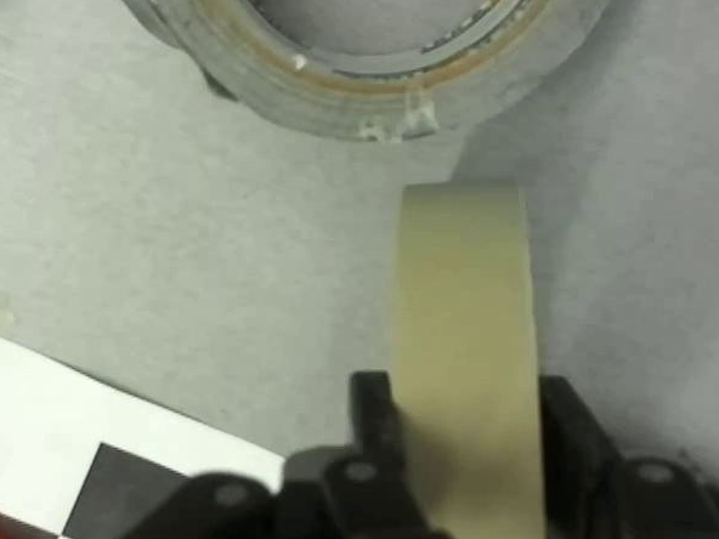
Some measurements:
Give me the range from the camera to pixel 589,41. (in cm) ~22.6 cm.
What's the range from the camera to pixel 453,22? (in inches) ~8.9 in.
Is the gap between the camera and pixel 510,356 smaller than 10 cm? No.
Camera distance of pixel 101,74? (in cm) ~23.1 cm.
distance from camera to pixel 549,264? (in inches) ~9.7 in.
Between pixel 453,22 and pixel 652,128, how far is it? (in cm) ~5.7 cm.
